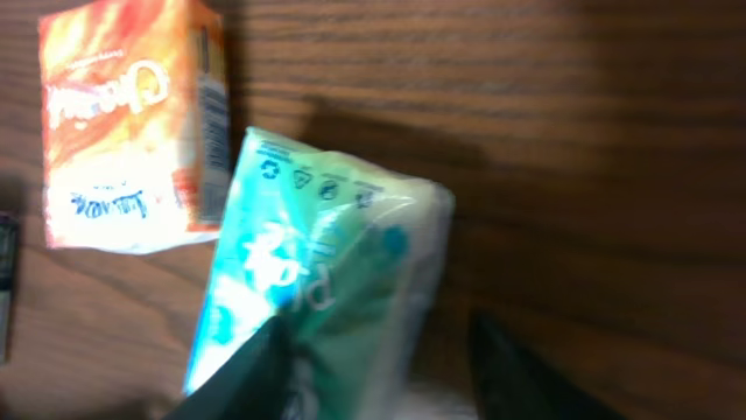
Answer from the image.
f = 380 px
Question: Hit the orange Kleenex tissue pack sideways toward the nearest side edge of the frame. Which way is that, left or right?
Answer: left

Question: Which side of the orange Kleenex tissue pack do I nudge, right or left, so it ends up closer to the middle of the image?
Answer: left

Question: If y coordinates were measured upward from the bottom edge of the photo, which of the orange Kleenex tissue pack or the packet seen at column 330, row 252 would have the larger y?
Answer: the orange Kleenex tissue pack

